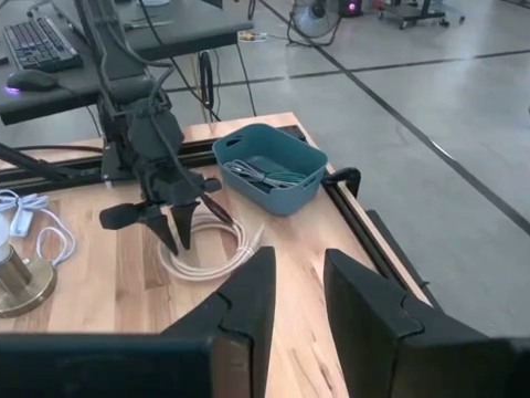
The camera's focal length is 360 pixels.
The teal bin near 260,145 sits seventy-seven centimetres from the camera.
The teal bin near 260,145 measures twenty-two centimetres across.
